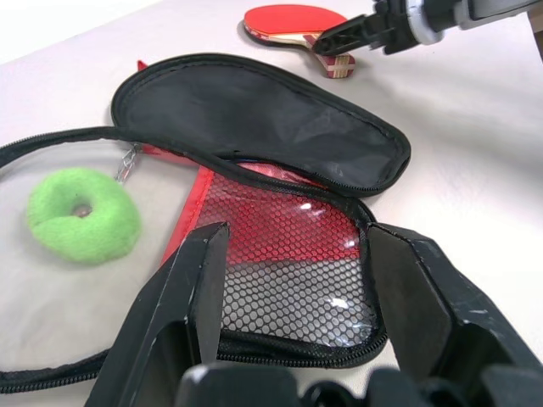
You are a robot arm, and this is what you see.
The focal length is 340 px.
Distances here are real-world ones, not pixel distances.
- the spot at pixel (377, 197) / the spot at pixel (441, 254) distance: 0.156 meters
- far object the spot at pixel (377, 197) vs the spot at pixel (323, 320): the spot at pixel (377, 197)
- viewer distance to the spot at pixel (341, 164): 0.230 meters
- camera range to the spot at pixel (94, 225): 0.177 meters
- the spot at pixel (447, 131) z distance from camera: 0.286 meters
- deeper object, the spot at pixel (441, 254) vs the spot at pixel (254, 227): the spot at pixel (254, 227)
